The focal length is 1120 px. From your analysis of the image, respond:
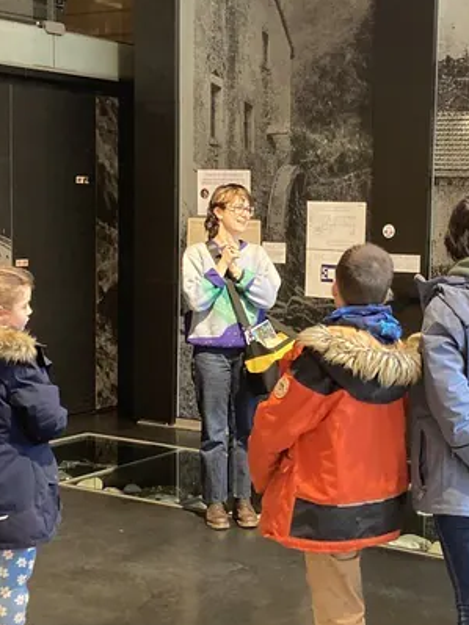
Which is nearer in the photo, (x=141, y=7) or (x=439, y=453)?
(x=439, y=453)

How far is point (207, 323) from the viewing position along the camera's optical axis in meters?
4.82

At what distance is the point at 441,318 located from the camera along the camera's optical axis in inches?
101

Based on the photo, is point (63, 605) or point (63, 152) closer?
point (63, 605)

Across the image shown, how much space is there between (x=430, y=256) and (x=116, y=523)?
228cm

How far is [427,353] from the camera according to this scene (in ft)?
8.34

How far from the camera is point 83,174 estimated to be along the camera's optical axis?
7588mm

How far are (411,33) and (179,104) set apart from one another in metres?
1.67

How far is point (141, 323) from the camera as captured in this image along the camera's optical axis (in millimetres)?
7255

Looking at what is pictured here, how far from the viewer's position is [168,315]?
282 inches

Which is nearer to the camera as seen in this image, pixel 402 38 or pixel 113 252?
pixel 402 38

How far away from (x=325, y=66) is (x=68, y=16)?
1.90 meters

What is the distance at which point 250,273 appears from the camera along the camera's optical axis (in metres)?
4.80

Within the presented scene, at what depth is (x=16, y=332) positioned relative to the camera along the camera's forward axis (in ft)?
9.98

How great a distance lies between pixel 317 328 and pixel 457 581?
27.6 inches

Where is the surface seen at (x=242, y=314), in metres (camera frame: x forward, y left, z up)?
(4.81, -0.04, -0.01)

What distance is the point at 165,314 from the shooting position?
7.17 meters

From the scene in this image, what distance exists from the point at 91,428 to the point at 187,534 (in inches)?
98.1

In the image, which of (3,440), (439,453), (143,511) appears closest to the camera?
(439,453)

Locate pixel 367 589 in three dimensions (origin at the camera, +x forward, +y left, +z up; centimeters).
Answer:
(408, -49, -102)

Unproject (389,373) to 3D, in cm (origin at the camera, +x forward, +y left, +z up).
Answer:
(260, -36, -14)

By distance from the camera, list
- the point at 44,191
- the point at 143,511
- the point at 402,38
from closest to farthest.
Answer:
the point at 143,511 → the point at 402,38 → the point at 44,191

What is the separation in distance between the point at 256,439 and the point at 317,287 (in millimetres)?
3899
